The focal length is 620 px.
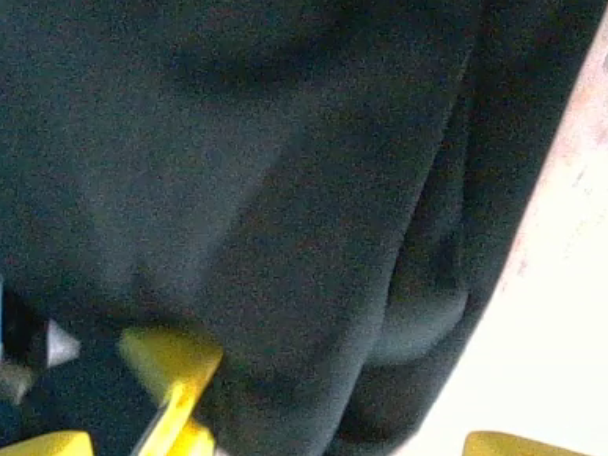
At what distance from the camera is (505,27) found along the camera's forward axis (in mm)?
173

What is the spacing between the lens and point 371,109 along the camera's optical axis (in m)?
0.180

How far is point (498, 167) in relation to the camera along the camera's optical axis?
7.41 inches

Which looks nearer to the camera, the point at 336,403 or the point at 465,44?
the point at 465,44

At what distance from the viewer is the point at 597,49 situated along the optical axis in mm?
170

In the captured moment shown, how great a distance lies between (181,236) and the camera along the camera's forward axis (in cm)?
21.7

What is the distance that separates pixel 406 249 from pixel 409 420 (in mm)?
80

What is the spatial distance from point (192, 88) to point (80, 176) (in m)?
0.064

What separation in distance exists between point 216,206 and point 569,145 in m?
0.110

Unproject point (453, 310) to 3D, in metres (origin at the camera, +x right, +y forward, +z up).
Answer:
(0.049, 0.206, -0.027)

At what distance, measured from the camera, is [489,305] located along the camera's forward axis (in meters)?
0.210

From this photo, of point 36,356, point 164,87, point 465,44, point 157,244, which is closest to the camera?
point 465,44

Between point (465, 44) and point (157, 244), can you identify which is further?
point (157, 244)

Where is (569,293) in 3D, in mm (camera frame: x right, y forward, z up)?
(82, 196, -20)

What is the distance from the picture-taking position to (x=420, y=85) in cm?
17.5

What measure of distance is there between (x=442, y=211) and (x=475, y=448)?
11.1 cm

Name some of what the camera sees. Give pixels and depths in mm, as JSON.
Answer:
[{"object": "black t-shirt", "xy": [280, 211], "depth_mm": 197}]

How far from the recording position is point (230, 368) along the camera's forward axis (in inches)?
9.26
